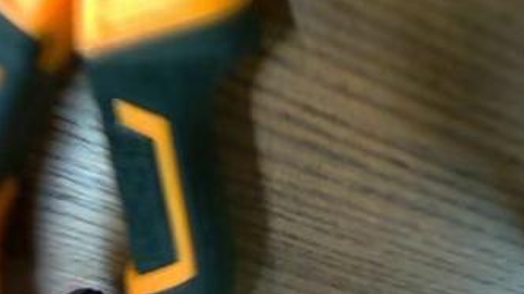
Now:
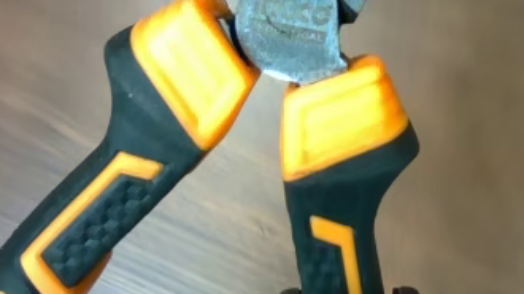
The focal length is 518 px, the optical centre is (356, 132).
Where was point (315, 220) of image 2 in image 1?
moved
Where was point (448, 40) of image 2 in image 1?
out of view
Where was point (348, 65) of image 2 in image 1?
moved
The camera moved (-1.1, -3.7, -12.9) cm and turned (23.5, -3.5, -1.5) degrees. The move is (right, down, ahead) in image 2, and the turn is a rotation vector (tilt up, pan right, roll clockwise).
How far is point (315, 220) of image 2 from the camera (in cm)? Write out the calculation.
Same point in image 1: it moved, so can't triangulate
Depth ≈ 7.9 cm
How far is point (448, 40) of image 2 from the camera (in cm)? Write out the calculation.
Same point in image 1: out of view, so can't triangulate
Depth ≈ 20.7 cm
